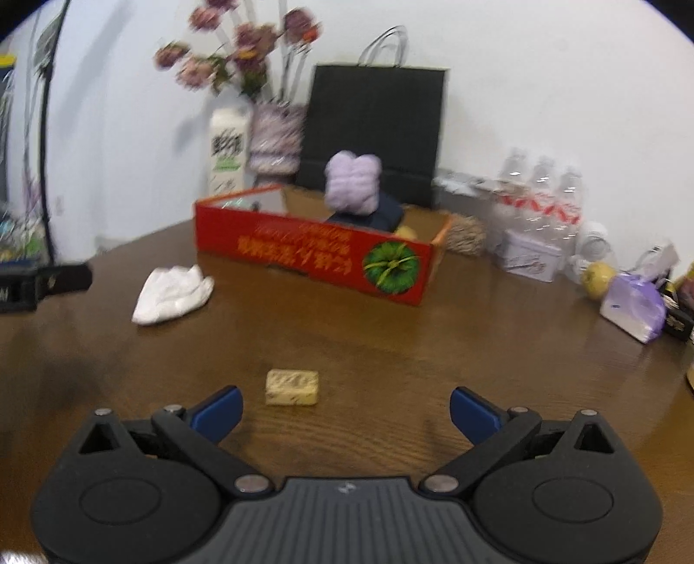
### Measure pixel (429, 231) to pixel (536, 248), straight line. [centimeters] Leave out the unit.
19.2

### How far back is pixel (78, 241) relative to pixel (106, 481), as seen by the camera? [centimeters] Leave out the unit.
99.3

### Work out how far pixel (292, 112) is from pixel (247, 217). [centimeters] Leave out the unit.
30.4

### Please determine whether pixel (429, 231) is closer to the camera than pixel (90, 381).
No

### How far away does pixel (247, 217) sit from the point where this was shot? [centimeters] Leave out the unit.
36.7

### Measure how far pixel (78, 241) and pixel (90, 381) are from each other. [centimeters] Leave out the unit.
137.9

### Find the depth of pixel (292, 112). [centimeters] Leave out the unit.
51.8

